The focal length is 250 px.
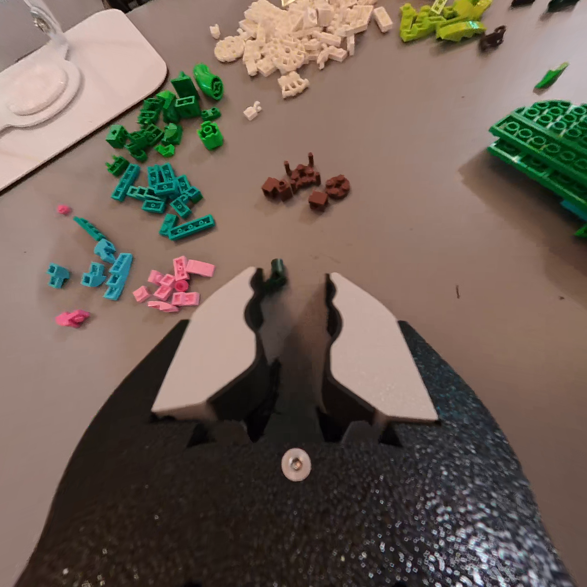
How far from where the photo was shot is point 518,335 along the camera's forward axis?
0.404ft

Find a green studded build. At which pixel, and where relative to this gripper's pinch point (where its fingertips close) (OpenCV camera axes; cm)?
(546, 143), offset (14.1, -7.4, -0.5)

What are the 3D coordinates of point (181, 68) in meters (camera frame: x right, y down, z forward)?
(-0.103, -0.208, 0.227)

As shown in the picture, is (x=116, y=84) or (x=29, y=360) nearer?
(x=29, y=360)

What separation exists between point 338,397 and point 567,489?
0.120 metres

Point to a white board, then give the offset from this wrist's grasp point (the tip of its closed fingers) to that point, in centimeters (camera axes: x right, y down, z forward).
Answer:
(111, 63), offset (-17.7, -21.3, 9.6)

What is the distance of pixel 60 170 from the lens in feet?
0.696

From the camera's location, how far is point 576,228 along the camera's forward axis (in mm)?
133

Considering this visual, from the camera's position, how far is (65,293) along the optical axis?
17.4cm

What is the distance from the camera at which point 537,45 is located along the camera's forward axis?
0.172m

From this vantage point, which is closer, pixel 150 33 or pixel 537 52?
pixel 537 52

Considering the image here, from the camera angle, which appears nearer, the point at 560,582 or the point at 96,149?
the point at 560,582

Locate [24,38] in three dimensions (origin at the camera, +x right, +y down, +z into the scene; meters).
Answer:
(-0.314, -0.298, 0.287)

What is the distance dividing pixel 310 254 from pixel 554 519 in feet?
0.528

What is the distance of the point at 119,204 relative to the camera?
191 mm

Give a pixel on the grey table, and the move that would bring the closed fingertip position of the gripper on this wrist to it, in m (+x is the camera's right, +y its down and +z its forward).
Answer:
(413,254), offset (0.069, -0.013, 0.000)

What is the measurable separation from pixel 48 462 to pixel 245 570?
17.7 cm

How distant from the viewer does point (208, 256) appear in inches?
6.48

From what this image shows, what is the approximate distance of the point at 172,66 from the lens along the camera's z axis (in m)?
0.230

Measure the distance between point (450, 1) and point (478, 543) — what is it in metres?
0.332
